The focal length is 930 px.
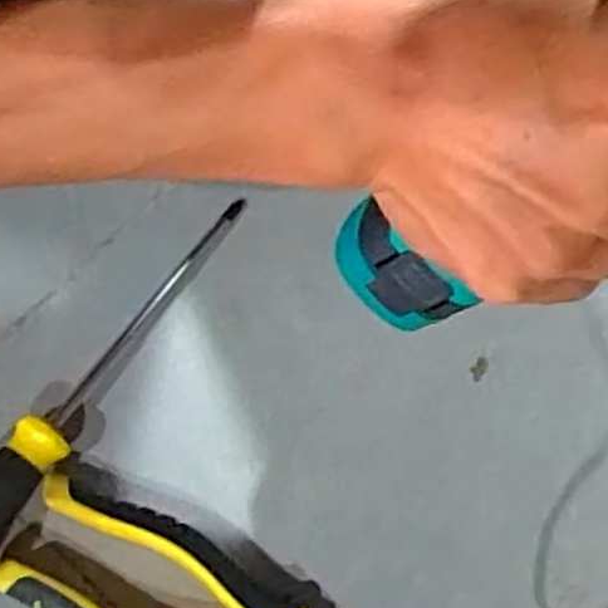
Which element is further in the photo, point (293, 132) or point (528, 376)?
point (528, 376)

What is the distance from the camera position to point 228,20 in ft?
0.835

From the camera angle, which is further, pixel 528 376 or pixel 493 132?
pixel 528 376

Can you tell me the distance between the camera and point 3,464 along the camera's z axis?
38.2 centimetres

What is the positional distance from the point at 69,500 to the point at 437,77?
0.231 m

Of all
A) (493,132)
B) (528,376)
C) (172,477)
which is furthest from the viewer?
(528,376)

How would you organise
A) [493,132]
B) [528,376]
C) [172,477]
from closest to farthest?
[493,132]
[172,477]
[528,376]

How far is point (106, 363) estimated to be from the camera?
426mm

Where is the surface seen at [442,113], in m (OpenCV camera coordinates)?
(0.037, -0.051, 0.254)

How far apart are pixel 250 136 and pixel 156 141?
0.087ft

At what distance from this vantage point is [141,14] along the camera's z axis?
258mm

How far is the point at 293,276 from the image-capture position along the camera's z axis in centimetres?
45.3

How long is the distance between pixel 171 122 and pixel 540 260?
0.354 feet

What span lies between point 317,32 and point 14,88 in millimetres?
83

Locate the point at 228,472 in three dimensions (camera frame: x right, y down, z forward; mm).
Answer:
(-34, 76, 413)

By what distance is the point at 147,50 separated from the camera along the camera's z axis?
254mm

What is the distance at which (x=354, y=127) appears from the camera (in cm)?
26.4

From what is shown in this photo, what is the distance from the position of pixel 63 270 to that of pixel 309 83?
0.222 meters

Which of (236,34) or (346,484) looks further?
(346,484)

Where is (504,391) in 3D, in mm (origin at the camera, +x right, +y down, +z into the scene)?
(96, 42, 449)

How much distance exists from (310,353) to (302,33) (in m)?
0.206

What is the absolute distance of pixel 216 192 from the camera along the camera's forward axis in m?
0.479

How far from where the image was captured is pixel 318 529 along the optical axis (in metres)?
0.404
